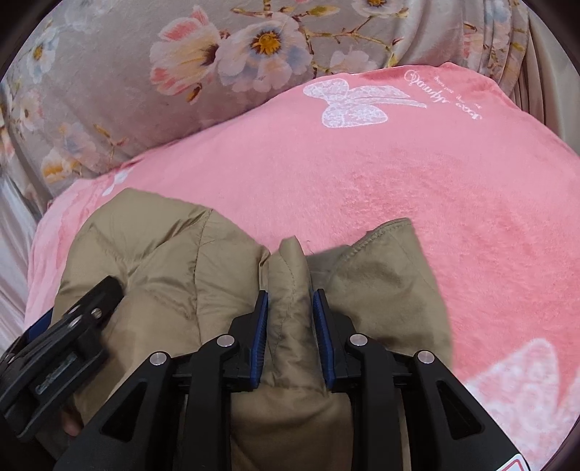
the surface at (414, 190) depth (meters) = 0.18
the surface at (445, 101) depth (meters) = 0.31
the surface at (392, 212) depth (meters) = 0.17
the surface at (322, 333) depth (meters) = 0.08
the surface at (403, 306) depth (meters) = 0.09
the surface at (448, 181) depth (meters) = 0.17
